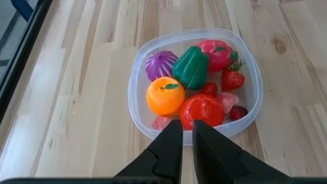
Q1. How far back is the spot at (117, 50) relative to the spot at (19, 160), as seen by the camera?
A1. 8.8 cm.

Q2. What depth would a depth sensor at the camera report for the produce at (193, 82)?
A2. 30.2 cm.

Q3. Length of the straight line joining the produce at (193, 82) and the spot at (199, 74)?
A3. 1.3 cm.

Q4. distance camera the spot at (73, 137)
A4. 35.3 cm.

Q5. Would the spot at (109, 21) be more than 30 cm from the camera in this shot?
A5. Yes.

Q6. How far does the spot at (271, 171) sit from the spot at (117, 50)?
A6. 40.6 cm.

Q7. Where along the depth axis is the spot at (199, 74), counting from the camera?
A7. 30.4 cm.

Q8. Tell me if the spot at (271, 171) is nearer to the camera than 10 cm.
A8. Yes.

